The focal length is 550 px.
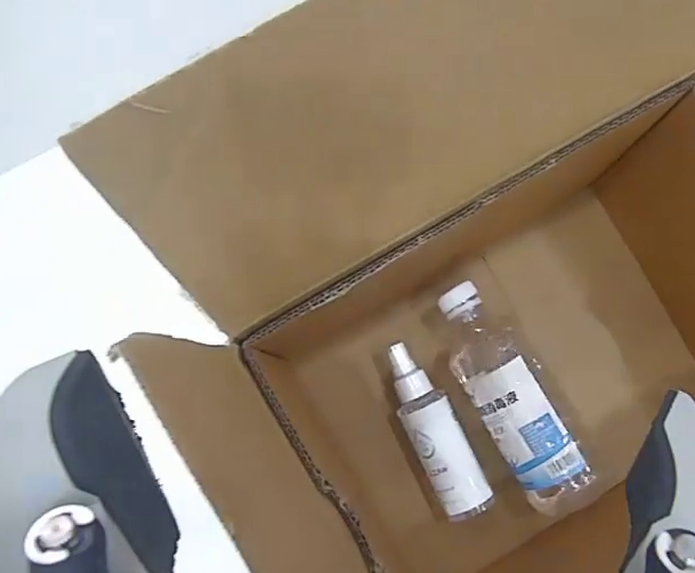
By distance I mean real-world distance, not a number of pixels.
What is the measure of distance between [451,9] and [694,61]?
158mm

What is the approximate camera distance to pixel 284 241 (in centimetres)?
26.1

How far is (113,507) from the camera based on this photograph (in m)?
0.087

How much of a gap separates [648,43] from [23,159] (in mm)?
1156

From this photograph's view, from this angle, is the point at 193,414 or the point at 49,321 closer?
the point at 193,414

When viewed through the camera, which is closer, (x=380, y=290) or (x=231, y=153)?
(x=231, y=153)

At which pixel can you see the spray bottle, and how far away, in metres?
[439,434], 0.389 metres

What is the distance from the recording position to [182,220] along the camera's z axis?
0.234m

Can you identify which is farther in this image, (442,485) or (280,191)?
(442,485)

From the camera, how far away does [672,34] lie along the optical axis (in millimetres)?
272

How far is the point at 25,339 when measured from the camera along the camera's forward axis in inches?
17.48

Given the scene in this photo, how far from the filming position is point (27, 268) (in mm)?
454

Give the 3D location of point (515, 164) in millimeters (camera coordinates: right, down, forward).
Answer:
(87, -63, 290)

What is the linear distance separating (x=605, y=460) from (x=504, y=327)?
138 millimetres

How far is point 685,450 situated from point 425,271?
0.947 ft

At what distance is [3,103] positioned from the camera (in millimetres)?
1145

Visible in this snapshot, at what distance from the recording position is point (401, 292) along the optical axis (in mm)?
420

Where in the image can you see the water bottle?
(524,416)

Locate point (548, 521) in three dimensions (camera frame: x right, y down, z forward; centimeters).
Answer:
(16.2, 18.8, 40.8)
